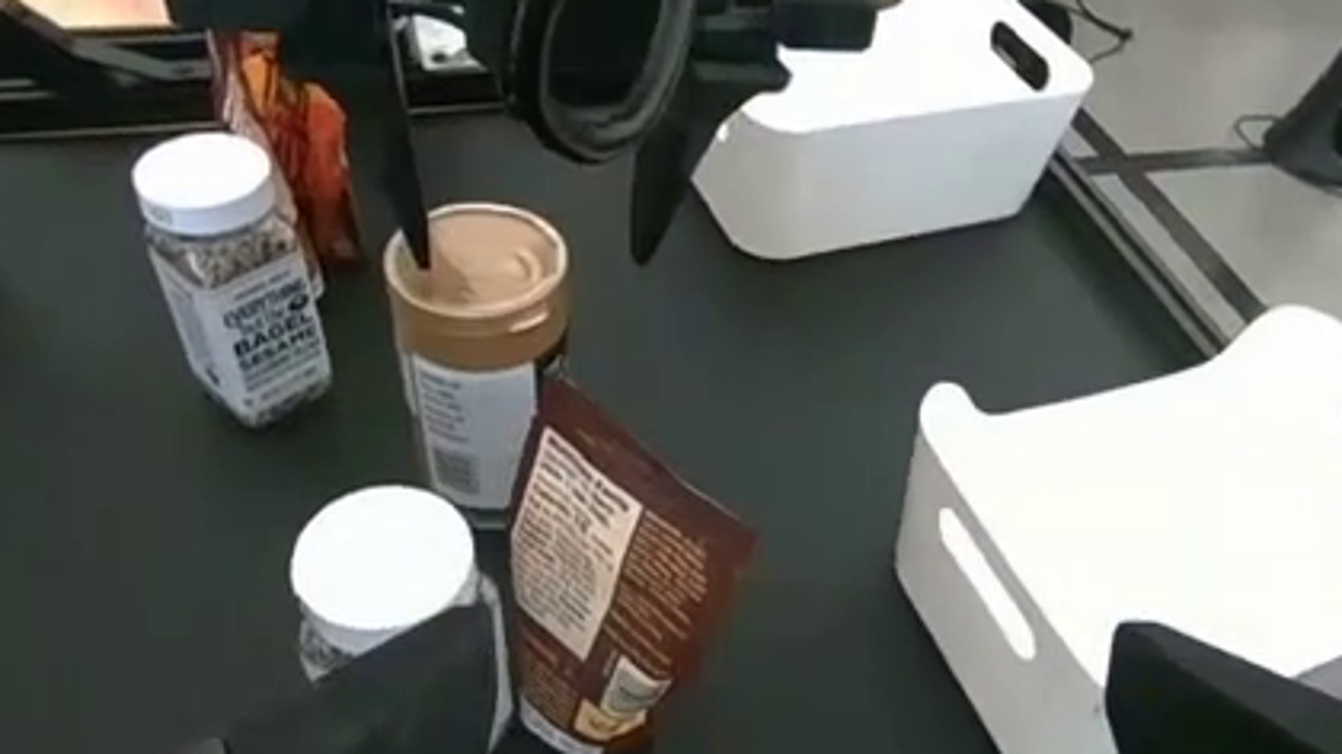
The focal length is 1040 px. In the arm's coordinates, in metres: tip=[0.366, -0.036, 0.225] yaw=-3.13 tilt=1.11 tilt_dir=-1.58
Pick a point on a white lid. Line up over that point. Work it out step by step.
White lid: at (394, 586)
Going straight down, the gripper lands: below the image
Gap right in the image ≈ -0.084 m
Gap up in the image ≈ 0.095 m
Image right, in the arm's axes = (cos(yaw), sin(yaw)) = (cos(-3.13), sin(-3.13)) = (-1.000, -0.012)
Image up, in the arm's axes = (-sin(yaw), cos(yaw)) = (0.012, -1.000)
Move = gap right × image right + gap up × image up = -0.084 × (-1.000, -0.012) + 0.095 × (0.012, -1.000) = (0.085, -0.094) m
New position = tip + move = (0.366, -0.036) + (0.085, -0.094) = (0.451, -0.130) m
Distance to move = √(0.085² + (-0.094)²) = 0.127 m
Lined up to begin with (within 0.02 m)? 0.127 ≥ 0.02, so no
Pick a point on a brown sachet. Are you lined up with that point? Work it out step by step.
Brown sachet: at (599, 615)
Going straight down, the gripper lands: below the image
Gap right in the image ≈ -0.037 m
Gap up in the image ≈ 0.118 m
Image right, in the arm's axes = (cos(yaw), sin(yaw)) = (cos(-3.13), sin(-3.13)) = (-1.000, -0.012)
Image up, in the arm's axes = (-sin(yaw), cos(yaw)) = (0.012, -1.000)
Move = gap right × image right + gap up × image up = -0.037 × (-1.000, -0.012) + 0.118 × (0.012, -1.000) = (0.038, -0.118) m
New position = tip + move = (0.366, -0.036) + (0.038, -0.118) = (0.404, -0.154) m
Distance to move = √(0.038² + (-0.118)²) = 0.124 m
Lined up (within 0.02 m)? 0.124 ≥ 0.02, so no
